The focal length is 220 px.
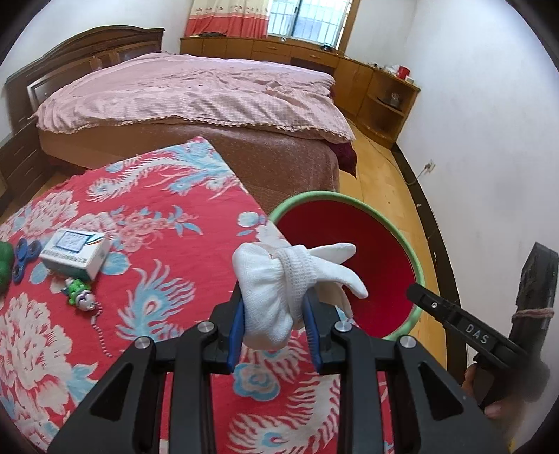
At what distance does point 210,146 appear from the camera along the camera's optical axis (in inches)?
13.27

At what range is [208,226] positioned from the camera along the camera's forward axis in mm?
227

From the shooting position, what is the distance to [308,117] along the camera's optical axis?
2.005 ft

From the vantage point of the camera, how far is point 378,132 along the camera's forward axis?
207.2cm

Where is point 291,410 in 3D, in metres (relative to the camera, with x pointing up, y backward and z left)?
(-0.141, -0.122, -0.010)

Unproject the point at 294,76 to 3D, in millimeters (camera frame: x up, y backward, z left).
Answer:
(1048, -1235, -109)

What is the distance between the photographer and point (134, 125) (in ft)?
2.01

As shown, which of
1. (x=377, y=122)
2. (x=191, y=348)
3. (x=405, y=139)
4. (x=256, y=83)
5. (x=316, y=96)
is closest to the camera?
(x=191, y=348)

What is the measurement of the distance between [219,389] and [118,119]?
949 millimetres

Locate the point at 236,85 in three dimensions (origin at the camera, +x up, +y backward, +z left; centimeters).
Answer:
(67.2, -85.1, 20.3)

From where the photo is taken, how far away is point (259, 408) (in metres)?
0.12

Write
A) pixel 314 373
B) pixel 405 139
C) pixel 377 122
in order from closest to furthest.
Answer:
pixel 314 373, pixel 405 139, pixel 377 122

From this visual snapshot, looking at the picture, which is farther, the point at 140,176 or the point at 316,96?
the point at 316,96

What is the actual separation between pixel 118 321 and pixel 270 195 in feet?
2.06

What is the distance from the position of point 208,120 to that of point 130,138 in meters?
0.35

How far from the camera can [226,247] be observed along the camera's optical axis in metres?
0.21

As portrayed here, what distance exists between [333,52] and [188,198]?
10.303ft

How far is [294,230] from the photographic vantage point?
1.143 ft

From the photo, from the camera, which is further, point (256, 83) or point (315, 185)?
point (256, 83)

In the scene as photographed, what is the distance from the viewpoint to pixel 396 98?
180.7 cm

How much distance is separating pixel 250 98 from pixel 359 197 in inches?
36.23

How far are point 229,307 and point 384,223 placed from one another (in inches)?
12.32
